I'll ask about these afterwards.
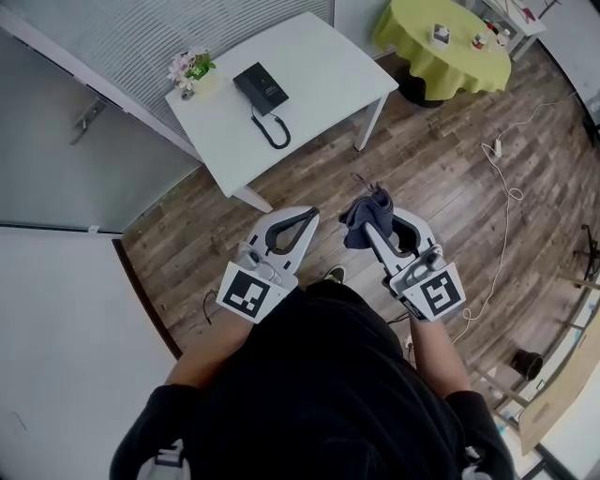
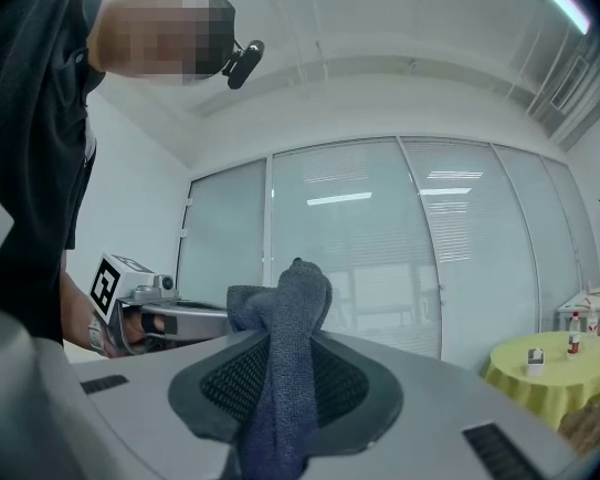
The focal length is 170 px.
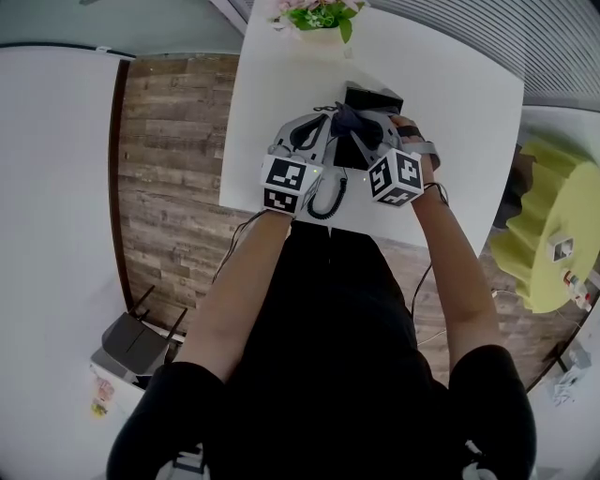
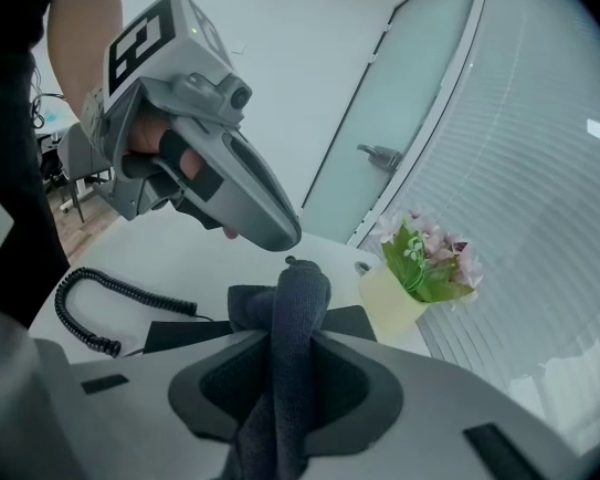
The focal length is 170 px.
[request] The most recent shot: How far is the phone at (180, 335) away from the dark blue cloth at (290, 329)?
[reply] 0.10 meters
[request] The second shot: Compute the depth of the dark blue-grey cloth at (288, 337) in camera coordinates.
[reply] 0.09 meters
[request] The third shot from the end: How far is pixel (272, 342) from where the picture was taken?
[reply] 0.09 meters
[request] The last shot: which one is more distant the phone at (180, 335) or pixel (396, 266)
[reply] Pixel (396, 266)
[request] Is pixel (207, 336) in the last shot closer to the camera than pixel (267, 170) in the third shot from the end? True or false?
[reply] True
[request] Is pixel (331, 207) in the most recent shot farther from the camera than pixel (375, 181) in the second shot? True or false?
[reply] False
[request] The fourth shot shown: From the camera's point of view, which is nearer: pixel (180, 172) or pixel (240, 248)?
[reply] Pixel (180, 172)
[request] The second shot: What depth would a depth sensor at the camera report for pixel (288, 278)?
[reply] 0.10 meters
